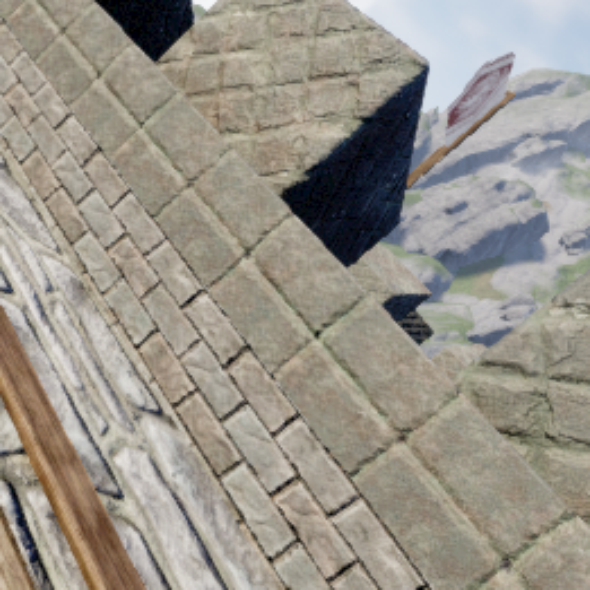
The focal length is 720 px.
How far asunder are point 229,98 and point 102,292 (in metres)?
1.33

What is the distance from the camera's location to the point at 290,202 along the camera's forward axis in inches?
152

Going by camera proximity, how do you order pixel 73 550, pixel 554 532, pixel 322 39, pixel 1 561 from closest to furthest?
pixel 1 561
pixel 73 550
pixel 554 532
pixel 322 39

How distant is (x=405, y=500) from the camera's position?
2914mm

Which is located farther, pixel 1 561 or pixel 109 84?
pixel 109 84

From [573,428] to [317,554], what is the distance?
1.08 m

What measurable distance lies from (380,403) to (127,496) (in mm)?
1122

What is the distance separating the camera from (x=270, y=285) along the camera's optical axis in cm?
333

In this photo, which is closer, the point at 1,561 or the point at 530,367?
the point at 1,561

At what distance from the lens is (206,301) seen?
3.42m

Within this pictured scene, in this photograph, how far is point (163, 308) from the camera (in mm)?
3478

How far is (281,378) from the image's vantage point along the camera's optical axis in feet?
10.5

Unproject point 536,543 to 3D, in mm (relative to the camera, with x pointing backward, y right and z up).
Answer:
(-2762, 767, -823)

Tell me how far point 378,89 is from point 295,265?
1087 mm

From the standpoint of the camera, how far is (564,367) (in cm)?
316

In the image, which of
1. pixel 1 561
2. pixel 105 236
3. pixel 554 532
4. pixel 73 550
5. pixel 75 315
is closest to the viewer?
pixel 1 561

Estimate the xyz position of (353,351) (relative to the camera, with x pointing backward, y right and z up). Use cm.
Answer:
(-313, 21, -22)

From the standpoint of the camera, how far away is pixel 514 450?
2.87 metres

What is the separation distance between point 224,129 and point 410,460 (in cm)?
202

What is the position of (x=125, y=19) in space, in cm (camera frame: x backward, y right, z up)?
(-533, -131, 215)

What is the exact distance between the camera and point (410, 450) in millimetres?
2961

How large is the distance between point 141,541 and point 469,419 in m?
1.32

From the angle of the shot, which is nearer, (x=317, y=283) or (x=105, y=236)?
(x=317, y=283)
